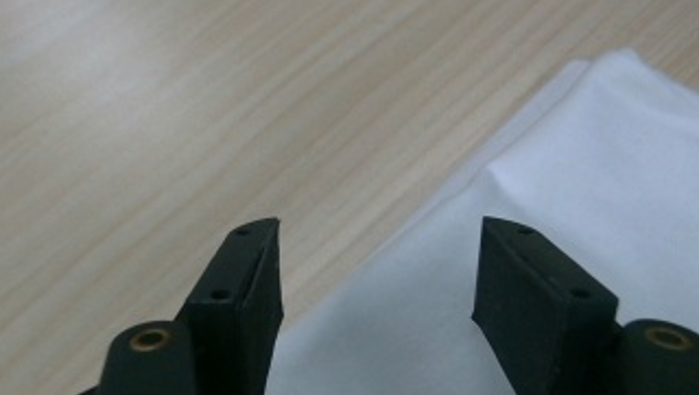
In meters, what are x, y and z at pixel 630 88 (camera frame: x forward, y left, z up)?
(0.144, -0.084, 0.033)

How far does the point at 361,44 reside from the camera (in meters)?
0.20

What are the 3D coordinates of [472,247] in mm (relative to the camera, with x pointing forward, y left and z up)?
(127, -33, -14)

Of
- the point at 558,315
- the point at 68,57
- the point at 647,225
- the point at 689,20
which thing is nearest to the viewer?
the point at 558,315

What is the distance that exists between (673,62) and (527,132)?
0.08 m

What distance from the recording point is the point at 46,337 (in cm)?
16.5

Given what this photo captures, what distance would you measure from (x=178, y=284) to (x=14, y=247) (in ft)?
0.24

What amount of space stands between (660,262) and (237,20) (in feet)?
0.62

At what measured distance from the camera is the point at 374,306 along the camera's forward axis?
0.455ft

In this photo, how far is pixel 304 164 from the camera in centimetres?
17.9

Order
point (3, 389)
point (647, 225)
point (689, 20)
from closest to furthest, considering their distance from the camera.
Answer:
1. point (647, 225)
2. point (3, 389)
3. point (689, 20)

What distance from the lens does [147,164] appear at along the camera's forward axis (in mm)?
190

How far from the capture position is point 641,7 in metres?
0.19

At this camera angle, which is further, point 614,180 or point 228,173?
point 228,173

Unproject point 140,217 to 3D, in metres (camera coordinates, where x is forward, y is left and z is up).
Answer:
(0.180, 0.080, -0.008)

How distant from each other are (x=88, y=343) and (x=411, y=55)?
0.531ft

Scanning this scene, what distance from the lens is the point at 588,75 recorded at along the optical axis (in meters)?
0.15

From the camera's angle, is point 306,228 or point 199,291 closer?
point 199,291

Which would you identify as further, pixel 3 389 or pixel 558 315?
pixel 3 389

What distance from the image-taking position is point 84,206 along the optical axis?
0.19m

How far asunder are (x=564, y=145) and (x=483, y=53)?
2.56 inches

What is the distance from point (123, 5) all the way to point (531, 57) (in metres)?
0.19

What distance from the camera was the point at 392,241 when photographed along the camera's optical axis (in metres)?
0.15
